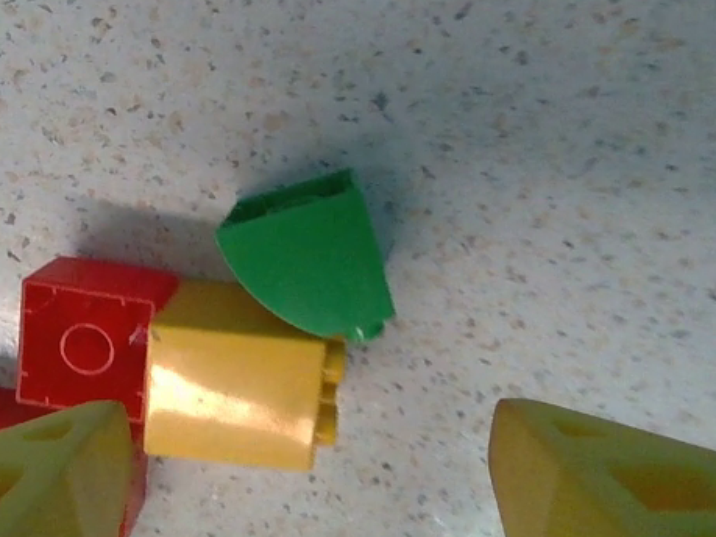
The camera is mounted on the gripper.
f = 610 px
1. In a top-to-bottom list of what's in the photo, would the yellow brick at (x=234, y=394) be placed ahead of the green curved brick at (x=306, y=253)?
No.
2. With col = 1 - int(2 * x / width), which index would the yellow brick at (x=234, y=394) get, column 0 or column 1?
Column 1.
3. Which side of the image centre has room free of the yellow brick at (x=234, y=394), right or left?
Right.
